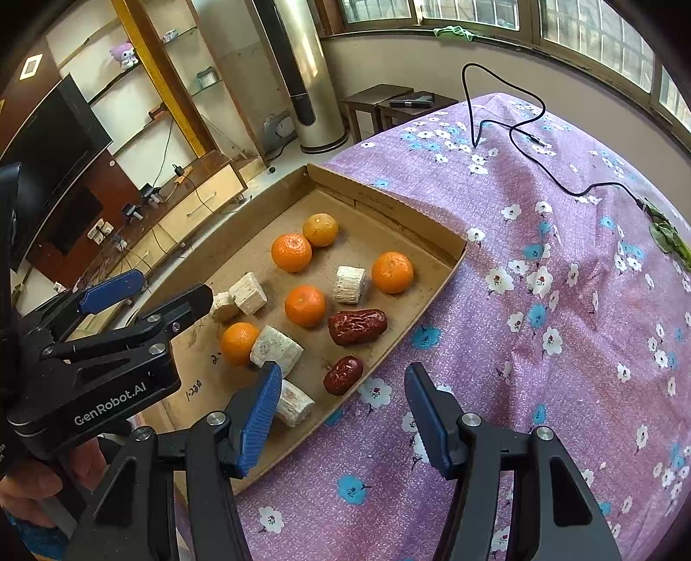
### Estimate depth: the point at (x=274, y=491).
Estimated at 16.3 centimetres.

### Is the separation between the cardboard tray at (x=389, y=207) and the camera under 10 centimetres?
Nope.

### Estimate how far the cardboard tray at (x=389, y=207) lies from the point at (x=236, y=202) in the physical scene.
Best guess: 171.9 centimetres.

### How far is the point at (x=297, y=319) away from the point at (x=274, y=491)?
My estimate is 14.3 centimetres.

### Is the point at (x=336, y=423) out past 9 centimetres from the camera?
Yep.

### What's the depth to the point at (x=303, y=296)?
Around 20.5 centimetres.

